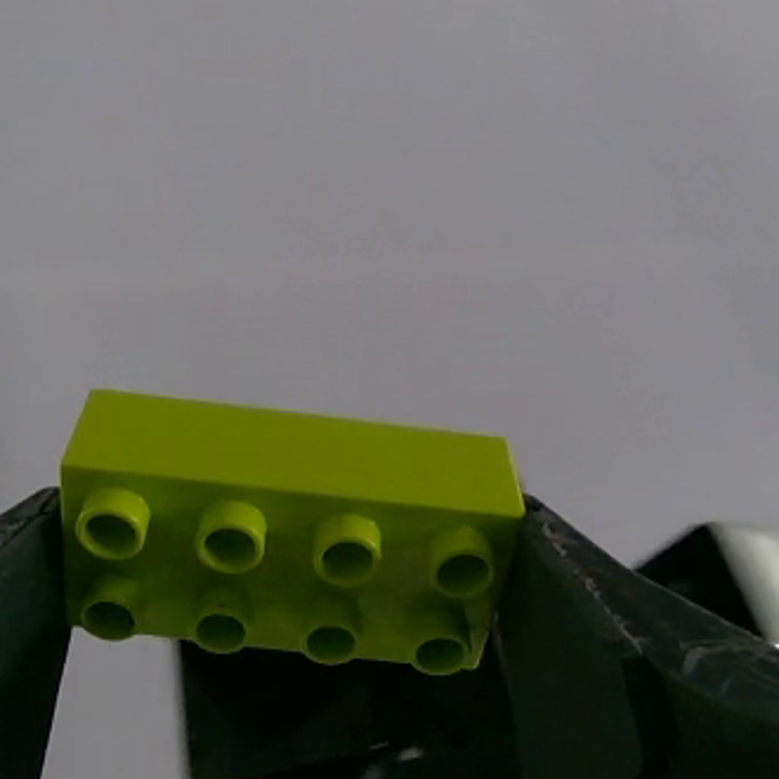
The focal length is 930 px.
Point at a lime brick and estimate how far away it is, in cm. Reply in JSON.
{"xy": [293, 456], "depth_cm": 12.6}
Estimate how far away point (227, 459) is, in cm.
12.4
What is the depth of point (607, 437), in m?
0.554
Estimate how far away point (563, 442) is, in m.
0.555
